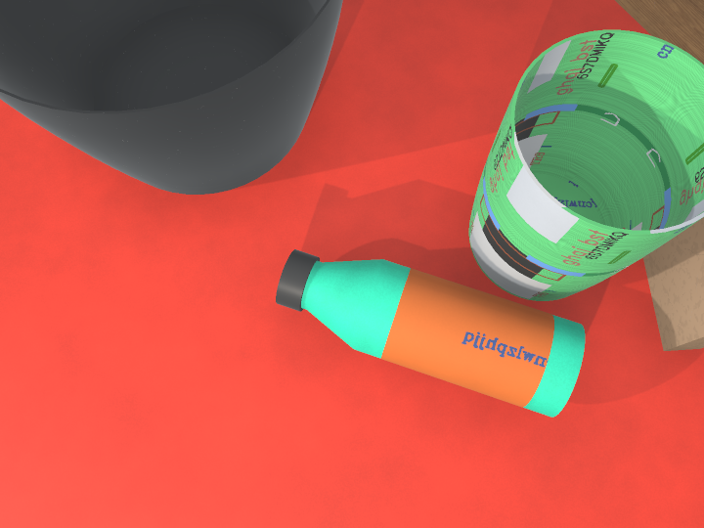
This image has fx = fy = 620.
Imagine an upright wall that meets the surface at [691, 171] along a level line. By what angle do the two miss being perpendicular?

About 89°.

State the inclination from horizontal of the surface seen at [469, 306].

About 22°.

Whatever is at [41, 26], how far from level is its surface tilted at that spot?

About 77°.

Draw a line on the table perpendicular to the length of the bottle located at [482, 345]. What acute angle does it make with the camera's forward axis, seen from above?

About 19°.

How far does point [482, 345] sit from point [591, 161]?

About 12.7 centimetres.

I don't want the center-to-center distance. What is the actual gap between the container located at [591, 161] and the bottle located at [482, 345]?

About 1.0 centimetres.

